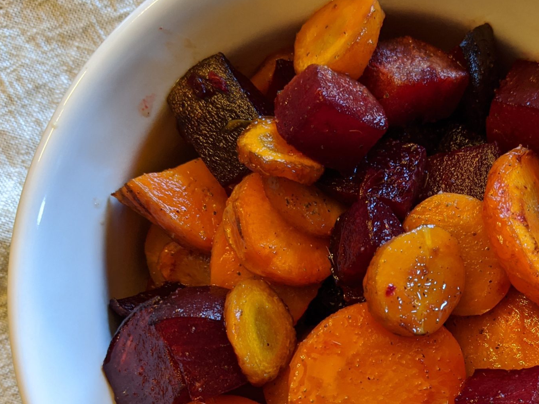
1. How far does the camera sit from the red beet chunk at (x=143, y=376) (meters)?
0.184 meters
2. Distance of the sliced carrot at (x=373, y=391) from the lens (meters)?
0.183 meters
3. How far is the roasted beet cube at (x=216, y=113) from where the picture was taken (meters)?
0.188 meters
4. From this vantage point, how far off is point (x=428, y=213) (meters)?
0.184 meters
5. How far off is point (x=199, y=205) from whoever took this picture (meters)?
0.194 meters
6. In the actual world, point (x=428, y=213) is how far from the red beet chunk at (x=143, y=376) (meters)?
0.070 meters
